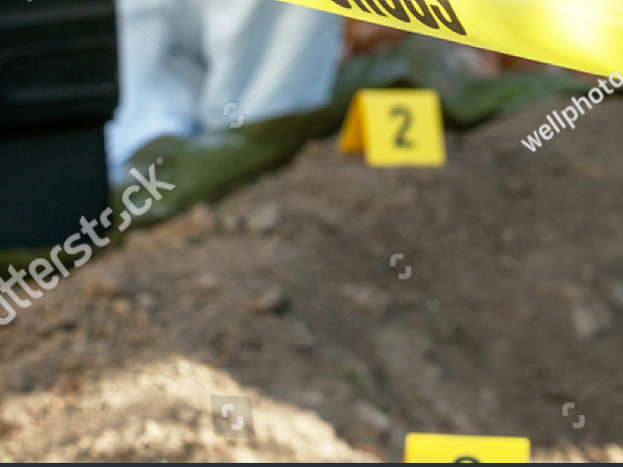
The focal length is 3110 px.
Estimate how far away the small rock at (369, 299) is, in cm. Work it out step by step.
Edge pixels: (342, 287), (389, 307)
True size across the line of sight ≈ 10.0 cm
Size in the image = √((389 - 342)² + (307 - 287)²) = 51 px
Depth = focal length · true size / size in the image = 3110 · 10.0 / 51 = 609.8 cm
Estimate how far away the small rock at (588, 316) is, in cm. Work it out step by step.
Edge pixels: (584, 294), (584, 340)
True size across the line of sight ≈ 8.9 cm
Size in the image = 340 - 294 = 46 px
Depth = focal length · true size / size in the image = 3110 · 8.9 / 46 = 601.7 cm
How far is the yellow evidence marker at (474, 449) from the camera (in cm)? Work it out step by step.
Edge pixels: (404, 447), (530, 447)
True size across the line of sight ≈ 19.2 cm
Size in the image = 530 - 404 = 126 px
Depth = focal length · true size / size in the image = 3110 · 19.2 / 126 = 473.9 cm
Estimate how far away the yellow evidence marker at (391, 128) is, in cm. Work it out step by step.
Edge pixels: (339, 136), (444, 136)
True size across the line of sight ≈ 24.4 cm
Size in the image = 444 - 339 = 105 px
Depth = focal length · true size / size in the image = 3110 · 24.4 / 105 = 722.7 cm
